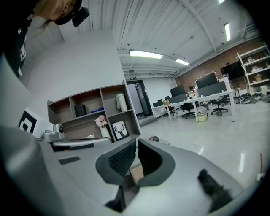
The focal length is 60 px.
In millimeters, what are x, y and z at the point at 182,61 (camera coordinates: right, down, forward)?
(2198, -2237, 2288)

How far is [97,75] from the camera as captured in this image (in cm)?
64.3

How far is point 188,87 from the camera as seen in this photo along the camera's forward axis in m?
3.759

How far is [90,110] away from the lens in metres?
0.593

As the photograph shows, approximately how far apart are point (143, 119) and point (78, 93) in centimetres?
341.6

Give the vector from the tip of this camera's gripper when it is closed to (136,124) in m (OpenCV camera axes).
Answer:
(0.010, 0.114, 0.515)

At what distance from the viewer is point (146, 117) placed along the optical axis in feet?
12.881

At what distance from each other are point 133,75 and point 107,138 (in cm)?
380.5

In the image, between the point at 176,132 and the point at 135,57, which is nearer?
the point at 176,132

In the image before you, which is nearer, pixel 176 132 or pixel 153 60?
pixel 176 132

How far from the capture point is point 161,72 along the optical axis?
3.713 meters

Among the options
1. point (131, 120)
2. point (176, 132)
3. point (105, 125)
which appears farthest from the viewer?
point (176, 132)

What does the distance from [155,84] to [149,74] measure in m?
0.841

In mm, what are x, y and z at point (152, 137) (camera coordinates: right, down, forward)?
(126, 227, 458)

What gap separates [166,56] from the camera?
7.493 ft

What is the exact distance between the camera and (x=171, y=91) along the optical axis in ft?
7.829

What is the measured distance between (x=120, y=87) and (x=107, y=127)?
447 millimetres

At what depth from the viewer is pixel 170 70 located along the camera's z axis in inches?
134.51

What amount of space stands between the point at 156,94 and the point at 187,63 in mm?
2583

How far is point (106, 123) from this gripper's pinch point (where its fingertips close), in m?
0.528

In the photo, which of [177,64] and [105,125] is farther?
[177,64]

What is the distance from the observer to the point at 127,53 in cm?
168.1

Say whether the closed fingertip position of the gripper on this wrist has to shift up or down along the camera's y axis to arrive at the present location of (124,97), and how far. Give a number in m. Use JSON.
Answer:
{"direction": "up", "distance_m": 0.163}

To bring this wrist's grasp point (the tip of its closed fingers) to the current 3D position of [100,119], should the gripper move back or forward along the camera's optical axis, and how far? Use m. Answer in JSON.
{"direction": "forward", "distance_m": 0.430}

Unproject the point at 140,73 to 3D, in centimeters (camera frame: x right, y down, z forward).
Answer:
(21.1, -201.1, 341.3)

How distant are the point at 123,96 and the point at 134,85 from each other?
3929mm

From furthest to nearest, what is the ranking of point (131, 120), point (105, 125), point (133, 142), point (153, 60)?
point (153, 60) > point (131, 120) > point (105, 125) > point (133, 142)
